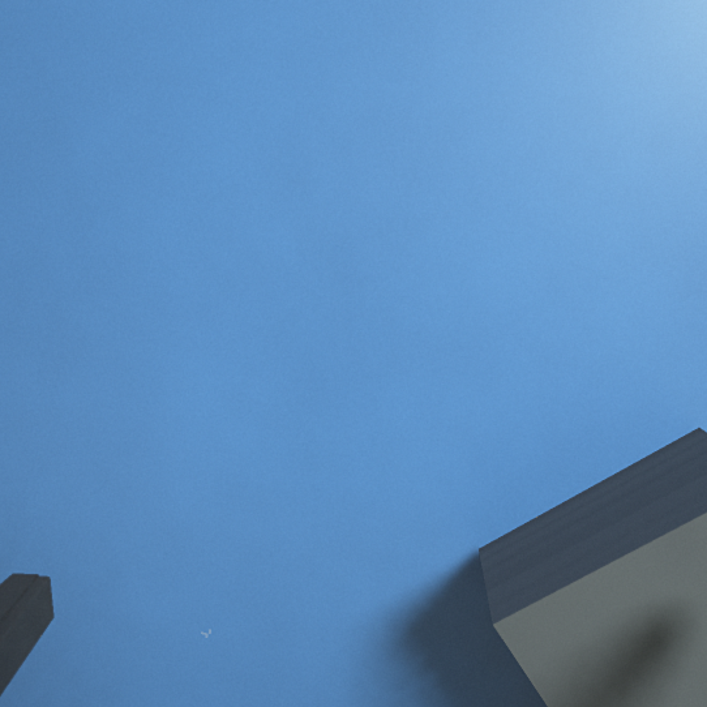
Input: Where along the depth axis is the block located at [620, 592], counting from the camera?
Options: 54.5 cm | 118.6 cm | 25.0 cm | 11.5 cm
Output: 11.5 cm
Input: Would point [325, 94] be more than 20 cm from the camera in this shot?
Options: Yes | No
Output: No
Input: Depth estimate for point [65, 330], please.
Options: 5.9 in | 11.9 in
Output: 5.9 in
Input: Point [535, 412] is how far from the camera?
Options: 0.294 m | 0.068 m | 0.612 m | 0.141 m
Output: 0.141 m
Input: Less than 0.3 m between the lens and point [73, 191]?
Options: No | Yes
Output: Yes
